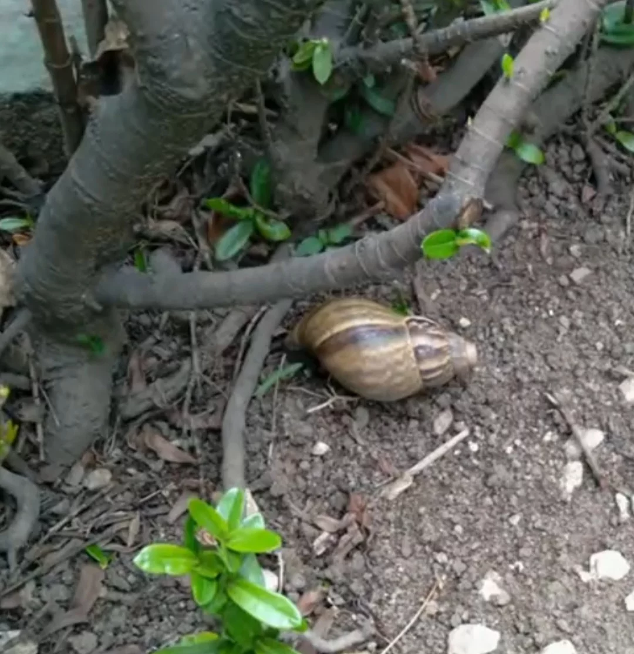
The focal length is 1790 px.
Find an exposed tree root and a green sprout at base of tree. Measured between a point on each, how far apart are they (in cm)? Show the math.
Exposed tree root: pixel (246, 395), depth ≈ 89.9 cm
Green sprout at base of tree: pixel (250, 215), depth ≈ 94.1 cm
Offset across the image ≈ 9.3 cm
Depth offset = 94.1 − 89.9 = 4.2 cm
Distance = √(offset across the image² + depth offset²) = √(9.3² + 4.2²) = 10.2 cm
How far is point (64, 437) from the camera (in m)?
0.891
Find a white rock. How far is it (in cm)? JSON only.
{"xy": [609, 565], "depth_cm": 85.8}
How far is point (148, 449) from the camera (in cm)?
89.9
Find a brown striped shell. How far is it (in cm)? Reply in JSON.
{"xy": [382, 349], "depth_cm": 89.5}
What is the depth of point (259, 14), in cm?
70.1
